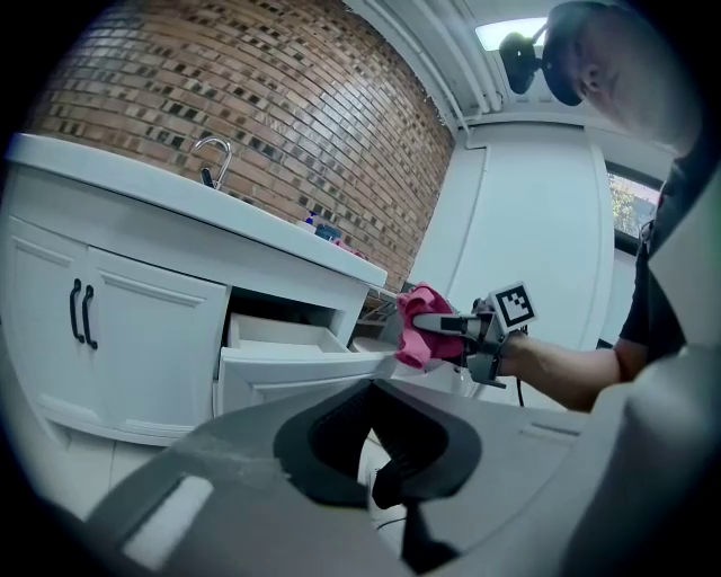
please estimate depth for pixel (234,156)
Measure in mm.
Around 473 mm.
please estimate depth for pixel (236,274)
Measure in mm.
Around 270 mm.
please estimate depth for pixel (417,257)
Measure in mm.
Around 1390 mm.
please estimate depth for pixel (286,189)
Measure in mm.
Around 655 mm.
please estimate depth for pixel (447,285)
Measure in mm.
Around 1177 mm.
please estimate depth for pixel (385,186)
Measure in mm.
Around 984 mm.
